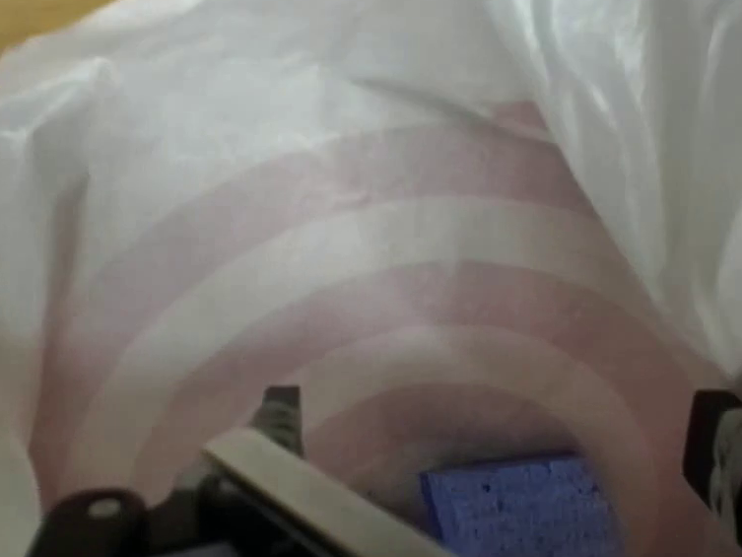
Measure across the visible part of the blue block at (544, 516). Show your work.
Real span ≈ 6.0 cm
Opposite edges: (431, 525), (611, 511)
Apparent span = sqrt((611 - 431)^2 + (525 - 511)^2) = 181 px
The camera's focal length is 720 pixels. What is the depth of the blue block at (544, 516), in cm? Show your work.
Depth = focal length * real span / apparent span = 720 * 6.0 / 181 = 23.9 cm
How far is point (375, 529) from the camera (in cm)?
9.4
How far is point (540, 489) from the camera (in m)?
0.241
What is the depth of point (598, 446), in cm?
26.0
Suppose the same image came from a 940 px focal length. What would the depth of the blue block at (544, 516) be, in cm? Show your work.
Depth = focal length * real span / apparent span = 940 * 6.0 / 181 = 31.2 cm
